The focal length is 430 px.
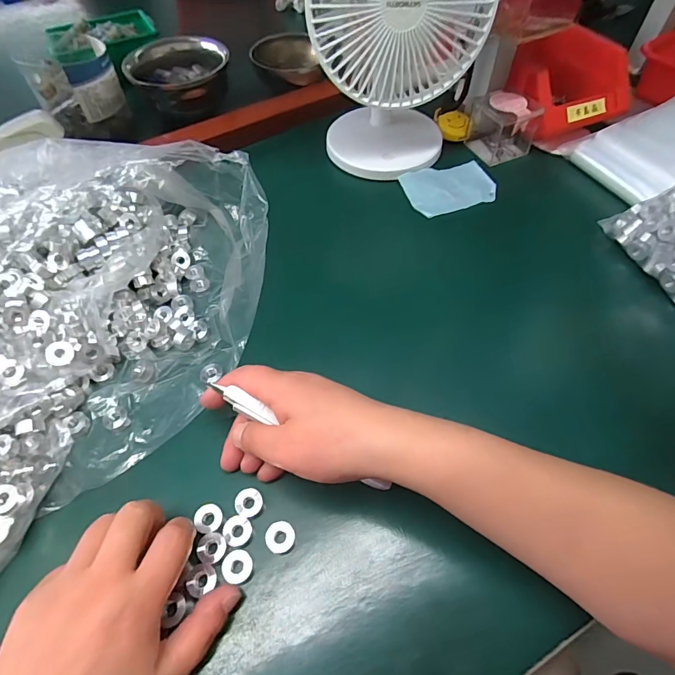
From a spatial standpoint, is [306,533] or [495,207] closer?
[306,533]

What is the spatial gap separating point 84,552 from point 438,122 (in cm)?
53.8

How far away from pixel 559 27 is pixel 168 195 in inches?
16.05

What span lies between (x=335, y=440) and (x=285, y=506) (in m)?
0.081

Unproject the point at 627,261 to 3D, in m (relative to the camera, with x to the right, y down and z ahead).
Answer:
(0.274, -0.072, 0.402)

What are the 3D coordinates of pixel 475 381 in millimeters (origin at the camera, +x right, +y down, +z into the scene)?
(217, 70, 672)

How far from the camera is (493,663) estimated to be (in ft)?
0.769

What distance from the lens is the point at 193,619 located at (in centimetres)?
23.5

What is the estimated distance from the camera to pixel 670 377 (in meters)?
0.400

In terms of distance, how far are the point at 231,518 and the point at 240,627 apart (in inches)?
2.34

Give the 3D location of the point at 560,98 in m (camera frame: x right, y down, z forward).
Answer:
(0.287, -0.307, 0.548)

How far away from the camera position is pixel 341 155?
0.494 meters

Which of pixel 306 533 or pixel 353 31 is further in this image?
pixel 353 31

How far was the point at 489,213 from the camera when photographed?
58.5cm

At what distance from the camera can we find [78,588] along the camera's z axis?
21.3 centimetres

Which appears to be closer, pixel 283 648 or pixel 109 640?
pixel 109 640

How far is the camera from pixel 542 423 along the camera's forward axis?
573mm

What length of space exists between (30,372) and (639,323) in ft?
1.737

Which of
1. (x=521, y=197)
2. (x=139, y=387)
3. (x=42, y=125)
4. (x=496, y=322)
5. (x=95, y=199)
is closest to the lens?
(x=139, y=387)

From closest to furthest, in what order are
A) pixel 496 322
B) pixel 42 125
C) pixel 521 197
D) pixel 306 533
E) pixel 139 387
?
pixel 306 533 → pixel 139 387 → pixel 42 125 → pixel 521 197 → pixel 496 322

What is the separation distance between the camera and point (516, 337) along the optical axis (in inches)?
23.35

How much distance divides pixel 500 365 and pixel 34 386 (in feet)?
1.827

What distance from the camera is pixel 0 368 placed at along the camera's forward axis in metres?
0.302
